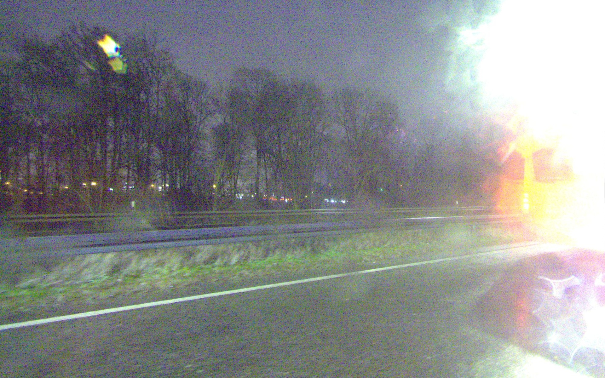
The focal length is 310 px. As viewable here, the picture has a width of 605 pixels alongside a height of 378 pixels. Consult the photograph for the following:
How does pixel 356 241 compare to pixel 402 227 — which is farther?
pixel 402 227

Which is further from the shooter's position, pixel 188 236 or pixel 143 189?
pixel 143 189

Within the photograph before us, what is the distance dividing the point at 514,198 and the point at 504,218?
4.44 meters

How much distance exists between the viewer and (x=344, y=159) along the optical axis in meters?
23.4

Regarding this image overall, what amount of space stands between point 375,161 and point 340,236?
1807cm

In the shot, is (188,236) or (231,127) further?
(231,127)

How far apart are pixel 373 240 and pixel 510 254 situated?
10.6 feet

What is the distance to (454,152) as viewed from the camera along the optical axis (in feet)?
179

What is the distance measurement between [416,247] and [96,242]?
6.70m

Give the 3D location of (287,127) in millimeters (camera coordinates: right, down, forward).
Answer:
(-1495, -5240, 26568)

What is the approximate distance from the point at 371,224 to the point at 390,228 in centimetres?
98

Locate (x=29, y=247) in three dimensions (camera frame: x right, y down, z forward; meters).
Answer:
(-4.01, 0.79, 4.53)

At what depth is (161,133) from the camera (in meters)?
37.2

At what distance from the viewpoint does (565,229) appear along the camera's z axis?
21.9ft

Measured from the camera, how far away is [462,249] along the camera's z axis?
796 cm

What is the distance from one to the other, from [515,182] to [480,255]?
1.94 metres

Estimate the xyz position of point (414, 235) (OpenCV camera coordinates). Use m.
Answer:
(3.13, 1.22, 8.83)

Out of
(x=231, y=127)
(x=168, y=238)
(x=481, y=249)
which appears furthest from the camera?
(x=231, y=127)

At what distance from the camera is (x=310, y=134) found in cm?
2311

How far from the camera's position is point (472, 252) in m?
7.52

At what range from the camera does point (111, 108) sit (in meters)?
23.4

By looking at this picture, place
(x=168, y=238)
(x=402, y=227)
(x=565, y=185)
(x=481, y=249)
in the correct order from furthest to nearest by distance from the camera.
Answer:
(x=402, y=227) > (x=481, y=249) > (x=565, y=185) > (x=168, y=238)

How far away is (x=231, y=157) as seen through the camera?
78.7 ft
